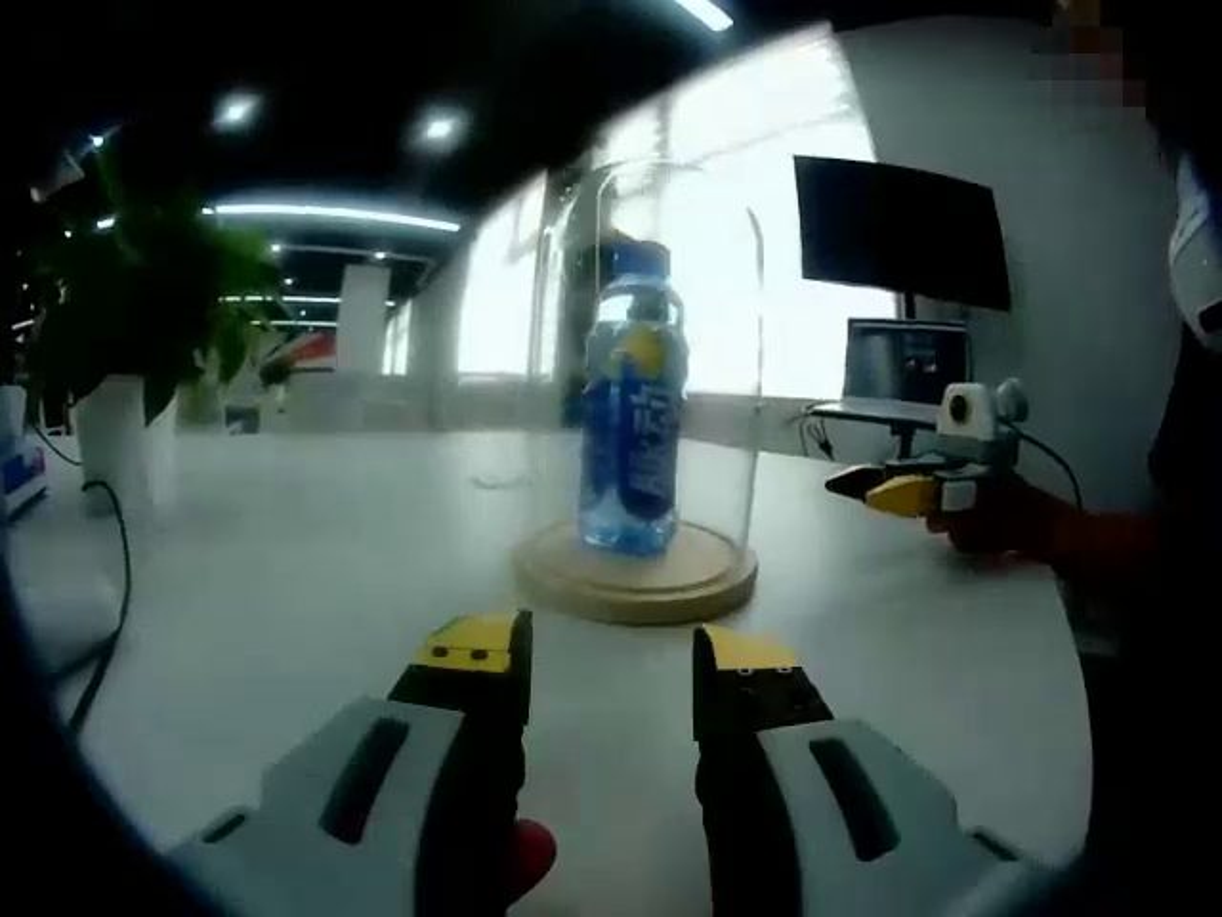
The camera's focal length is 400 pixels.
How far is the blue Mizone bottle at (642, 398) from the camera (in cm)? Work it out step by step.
Physical span: about 6.1 cm
Endpoints: (584, 396), (679, 400)
Span in the image = sqrt((679 - 584)^2 + (400 - 396)^2) = 95 px
Distance from the camera = focal length * physical span / span in the image = 400 * 6.1 / 95 = 25.7 cm
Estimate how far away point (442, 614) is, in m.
0.19
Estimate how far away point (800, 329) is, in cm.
134.7
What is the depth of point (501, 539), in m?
0.32
